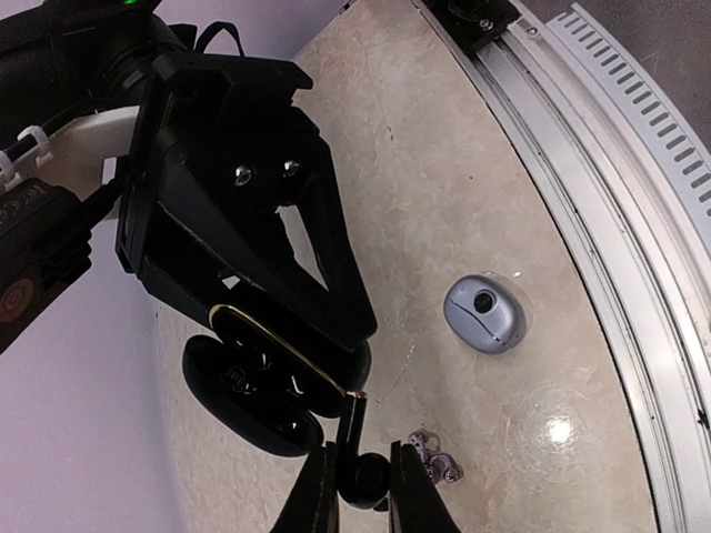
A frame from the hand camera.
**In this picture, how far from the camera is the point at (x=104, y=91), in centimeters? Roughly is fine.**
Measured from the camera, the point at (x=104, y=91) is 14 cm away.

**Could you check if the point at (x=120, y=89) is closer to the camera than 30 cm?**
Yes

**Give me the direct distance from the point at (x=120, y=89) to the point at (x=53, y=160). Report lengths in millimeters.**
From the point at (x=120, y=89) to the point at (x=53, y=160) it is 66 mm.

